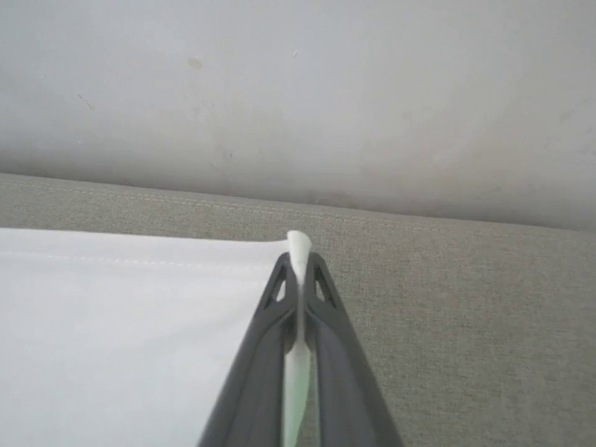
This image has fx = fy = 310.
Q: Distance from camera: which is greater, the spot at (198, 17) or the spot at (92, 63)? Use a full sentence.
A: Given the spot at (198, 17) and the spot at (92, 63), the farther one from the lens is the spot at (92, 63).
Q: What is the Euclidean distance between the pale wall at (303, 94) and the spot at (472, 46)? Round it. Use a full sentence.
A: The Euclidean distance from the pale wall at (303, 94) to the spot at (472, 46) measures 11 cm.
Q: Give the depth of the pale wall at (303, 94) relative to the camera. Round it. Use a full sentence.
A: Along the camera's viewing axis, the pale wall at (303, 94) is 22 cm out.
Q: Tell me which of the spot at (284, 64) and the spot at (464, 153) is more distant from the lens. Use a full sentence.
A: In terms of distance to the camera, between the spot at (284, 64) and the spot at (464, 153) the larger belongs to the spot at (464, 153).
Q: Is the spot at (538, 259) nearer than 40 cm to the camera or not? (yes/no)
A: yes
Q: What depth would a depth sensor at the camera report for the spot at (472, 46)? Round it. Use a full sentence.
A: From the lens, the spot at (472, 46) is about 16 cm away.
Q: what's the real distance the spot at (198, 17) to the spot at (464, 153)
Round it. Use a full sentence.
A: The spot at (198, 17) and the spot at (464, 153) are 21 cm apart.
